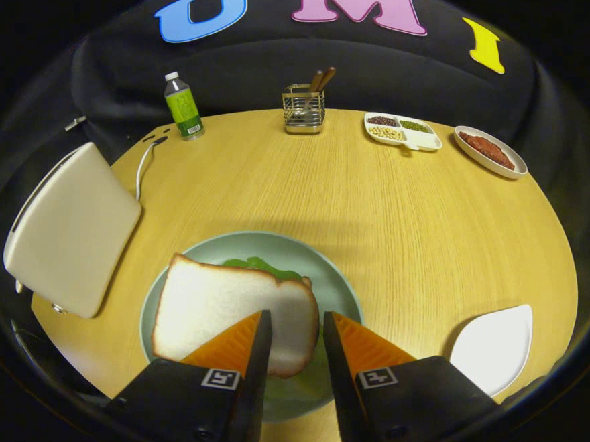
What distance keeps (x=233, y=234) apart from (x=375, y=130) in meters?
0.343

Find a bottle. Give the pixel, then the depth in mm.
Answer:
(184, 108), 409 mm

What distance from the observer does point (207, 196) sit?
31.1 cm

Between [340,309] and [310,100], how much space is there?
39.2cm

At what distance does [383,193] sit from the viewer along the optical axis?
10.97 inches

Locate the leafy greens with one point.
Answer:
(261, 266)

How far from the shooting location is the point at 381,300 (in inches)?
7.33

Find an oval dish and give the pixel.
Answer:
(490,151)

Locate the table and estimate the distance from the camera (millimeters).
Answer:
(388, 208), 261 millimeters

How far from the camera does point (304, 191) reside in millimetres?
297

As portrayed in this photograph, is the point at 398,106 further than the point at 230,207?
Yes

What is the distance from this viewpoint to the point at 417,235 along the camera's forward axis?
0.753 feet

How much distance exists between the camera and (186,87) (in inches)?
14.84

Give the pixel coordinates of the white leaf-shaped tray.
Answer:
[495, 349]

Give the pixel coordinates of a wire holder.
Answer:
[304,110]

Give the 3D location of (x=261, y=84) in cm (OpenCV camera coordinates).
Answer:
(-10.0, -45.4, 51.0)

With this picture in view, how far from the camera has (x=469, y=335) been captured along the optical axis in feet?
0.435

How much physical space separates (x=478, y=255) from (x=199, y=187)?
41.6 cm

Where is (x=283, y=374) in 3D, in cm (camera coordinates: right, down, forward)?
(-0.9, 12.0, 11.4)

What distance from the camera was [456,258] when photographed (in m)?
0.201

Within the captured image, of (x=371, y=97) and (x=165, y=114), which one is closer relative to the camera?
(x=371, y=97)

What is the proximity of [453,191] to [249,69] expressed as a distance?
0.606 metres

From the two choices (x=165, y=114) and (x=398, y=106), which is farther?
(x=165, y=114)
